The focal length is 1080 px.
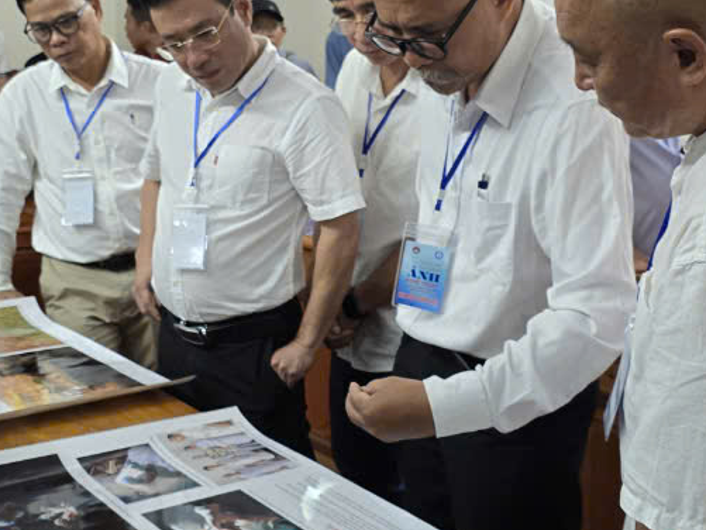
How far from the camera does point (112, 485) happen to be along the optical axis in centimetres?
150

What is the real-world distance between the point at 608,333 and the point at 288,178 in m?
1.04

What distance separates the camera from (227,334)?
249 centimetres

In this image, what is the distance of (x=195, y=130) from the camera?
2.54 meters

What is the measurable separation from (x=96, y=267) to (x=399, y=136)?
101 cm

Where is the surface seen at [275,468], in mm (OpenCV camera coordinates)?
(-113, 293, 1569)

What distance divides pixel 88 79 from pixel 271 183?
3.02 ft

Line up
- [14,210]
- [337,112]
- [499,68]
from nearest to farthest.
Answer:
[499,68] → [337,112] → [14,210]

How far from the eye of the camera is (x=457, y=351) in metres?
1.85

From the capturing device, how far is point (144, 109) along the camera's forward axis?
3091mm

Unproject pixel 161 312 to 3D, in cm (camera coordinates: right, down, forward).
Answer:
(-47, 12, 265)

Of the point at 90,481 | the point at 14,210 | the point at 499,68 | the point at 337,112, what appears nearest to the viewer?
the point at 90,481

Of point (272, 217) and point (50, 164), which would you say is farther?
point (50, 164)

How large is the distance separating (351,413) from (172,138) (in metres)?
1.24

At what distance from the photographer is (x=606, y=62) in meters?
1.07

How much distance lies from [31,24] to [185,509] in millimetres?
1983

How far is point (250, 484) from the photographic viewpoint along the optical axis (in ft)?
4.94

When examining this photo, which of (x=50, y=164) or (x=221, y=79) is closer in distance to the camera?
(x=221, y=79)

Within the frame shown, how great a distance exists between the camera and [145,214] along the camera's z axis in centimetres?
277

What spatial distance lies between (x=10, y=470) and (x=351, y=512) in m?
0.50

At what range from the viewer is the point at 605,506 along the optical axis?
9.22ft

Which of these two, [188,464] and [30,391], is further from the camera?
[30,391]

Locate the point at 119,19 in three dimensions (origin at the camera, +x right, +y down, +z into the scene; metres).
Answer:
(-1.97, -2.07, 9.00)
